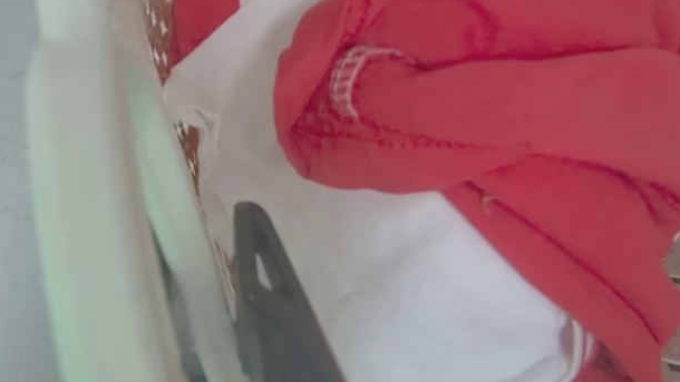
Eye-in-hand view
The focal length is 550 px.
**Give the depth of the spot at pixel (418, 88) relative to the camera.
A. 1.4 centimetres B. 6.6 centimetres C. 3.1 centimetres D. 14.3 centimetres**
D

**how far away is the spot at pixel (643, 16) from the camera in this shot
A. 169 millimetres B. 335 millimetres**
A

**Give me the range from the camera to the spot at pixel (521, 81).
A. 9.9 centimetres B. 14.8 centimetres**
B

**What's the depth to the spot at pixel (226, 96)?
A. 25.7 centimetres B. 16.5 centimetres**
B

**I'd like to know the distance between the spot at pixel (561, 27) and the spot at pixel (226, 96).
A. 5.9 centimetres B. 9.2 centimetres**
B

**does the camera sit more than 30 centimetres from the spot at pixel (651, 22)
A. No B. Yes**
A

